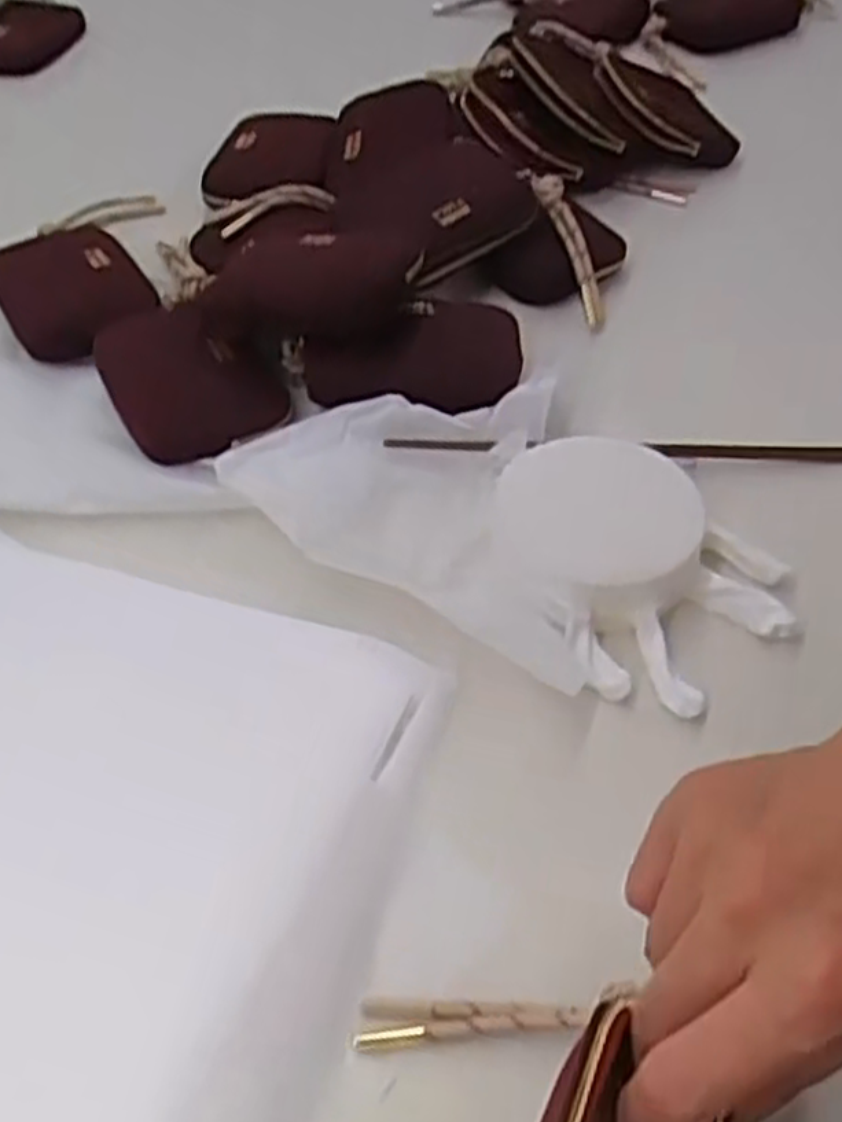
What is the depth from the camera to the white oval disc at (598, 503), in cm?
46.3
